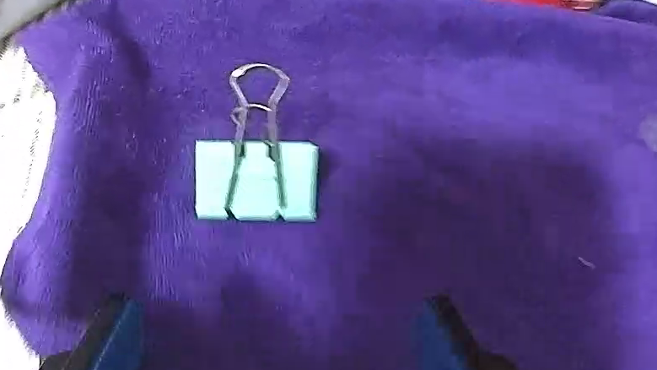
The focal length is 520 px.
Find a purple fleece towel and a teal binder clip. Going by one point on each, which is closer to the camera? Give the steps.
Purple fleece towel: pixel (567, 173), depth ≈ 21.0 cm
Teal binder clip: pixel (248, 181), depth ≈ 18.1 cm
Depths: 18.1 < 21.0
Closer to the camera: teal binder clip
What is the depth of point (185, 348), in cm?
15.9
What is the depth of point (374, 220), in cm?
19.0
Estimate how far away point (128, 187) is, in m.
0.178
